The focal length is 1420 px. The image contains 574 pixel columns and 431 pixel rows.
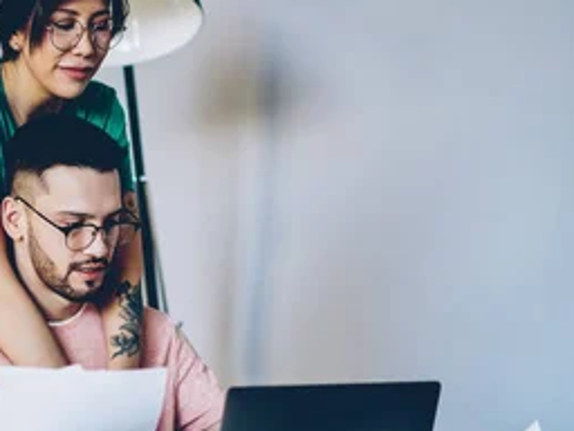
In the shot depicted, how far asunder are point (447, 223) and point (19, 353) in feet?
4.78

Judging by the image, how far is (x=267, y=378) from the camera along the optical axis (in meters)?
3.21

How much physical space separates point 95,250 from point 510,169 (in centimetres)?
144

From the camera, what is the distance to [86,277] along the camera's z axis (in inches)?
75.6

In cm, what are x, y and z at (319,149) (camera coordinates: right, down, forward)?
(7, -15, 321)

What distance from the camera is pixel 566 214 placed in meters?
3.11

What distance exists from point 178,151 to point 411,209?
0.55m

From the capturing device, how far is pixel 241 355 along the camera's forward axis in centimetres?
322

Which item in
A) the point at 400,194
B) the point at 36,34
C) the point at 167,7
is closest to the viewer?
the point at 36,34

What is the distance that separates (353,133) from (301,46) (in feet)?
0.75

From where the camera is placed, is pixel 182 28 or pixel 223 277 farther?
pixel 223 277

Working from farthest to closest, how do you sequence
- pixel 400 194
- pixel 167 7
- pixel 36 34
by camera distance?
pixel 400 194 → pixel 167 7 → pixel 36 34

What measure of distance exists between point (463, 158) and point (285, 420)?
1656mm

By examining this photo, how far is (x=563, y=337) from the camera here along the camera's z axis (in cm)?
309

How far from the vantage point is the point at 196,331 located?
324 cm

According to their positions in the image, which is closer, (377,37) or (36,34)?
(36,34)

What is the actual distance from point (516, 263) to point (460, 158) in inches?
10.2

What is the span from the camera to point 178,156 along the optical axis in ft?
10.7

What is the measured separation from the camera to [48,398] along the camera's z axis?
57.7 inches

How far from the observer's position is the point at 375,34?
3194 millimetres

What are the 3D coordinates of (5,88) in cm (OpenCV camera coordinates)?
(-46, -21, 232)

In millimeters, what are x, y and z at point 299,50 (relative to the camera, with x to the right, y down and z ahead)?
(26, -367, 3224)
